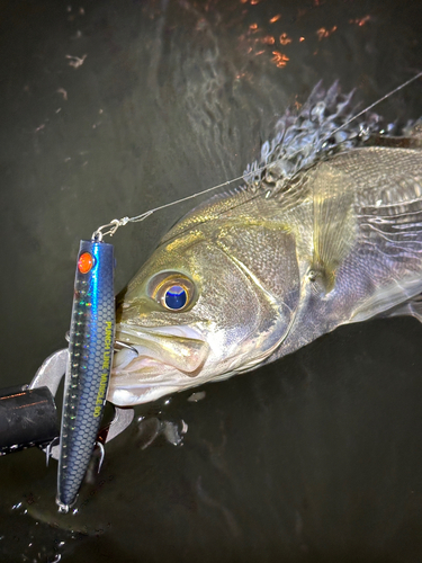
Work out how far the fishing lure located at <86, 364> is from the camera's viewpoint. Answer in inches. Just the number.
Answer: 8.5
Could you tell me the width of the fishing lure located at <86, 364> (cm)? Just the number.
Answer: 1.3
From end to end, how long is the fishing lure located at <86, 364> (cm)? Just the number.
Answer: 8.3
